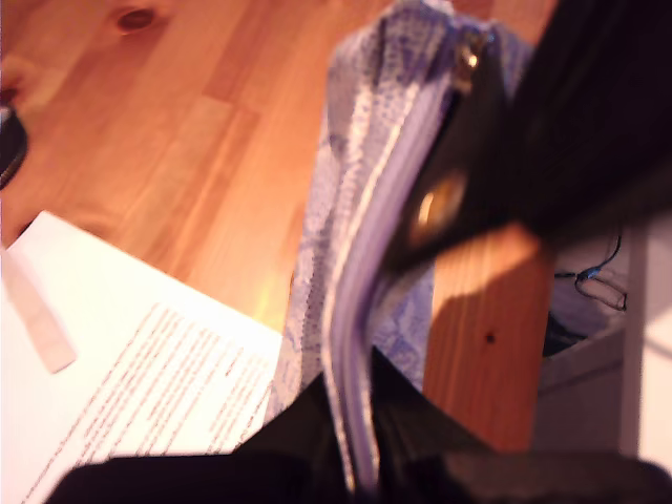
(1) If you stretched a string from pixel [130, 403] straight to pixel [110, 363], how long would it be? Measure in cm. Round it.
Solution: 3 centimetres
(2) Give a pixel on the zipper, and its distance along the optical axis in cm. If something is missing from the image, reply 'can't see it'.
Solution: [362, 316], 9 centimetres
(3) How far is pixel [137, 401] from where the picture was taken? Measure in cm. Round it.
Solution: 27 centimetres
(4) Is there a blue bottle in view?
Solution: nope
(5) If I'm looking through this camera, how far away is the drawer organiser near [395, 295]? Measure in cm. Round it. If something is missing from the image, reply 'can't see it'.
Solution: can't see it
